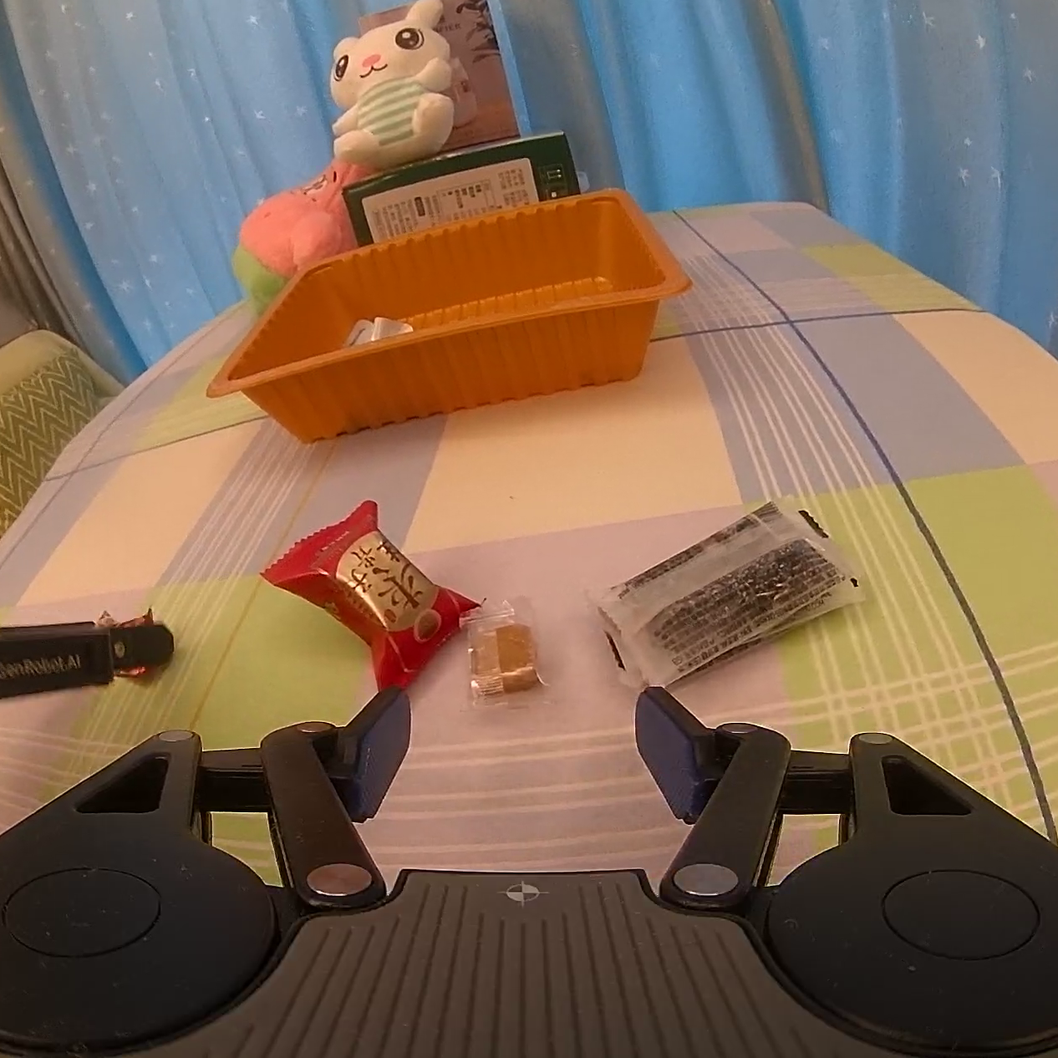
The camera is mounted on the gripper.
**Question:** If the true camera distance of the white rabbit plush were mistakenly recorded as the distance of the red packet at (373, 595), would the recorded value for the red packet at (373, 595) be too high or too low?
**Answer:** Too high

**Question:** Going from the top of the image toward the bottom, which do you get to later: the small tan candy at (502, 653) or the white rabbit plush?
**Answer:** The small tan candy

